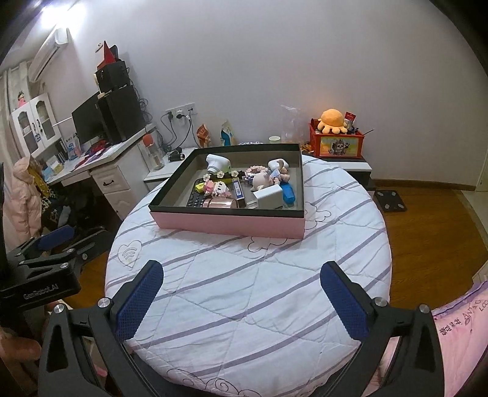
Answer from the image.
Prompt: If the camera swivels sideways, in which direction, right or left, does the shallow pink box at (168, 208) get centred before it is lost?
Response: left

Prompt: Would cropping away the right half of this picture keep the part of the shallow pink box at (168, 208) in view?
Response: yes

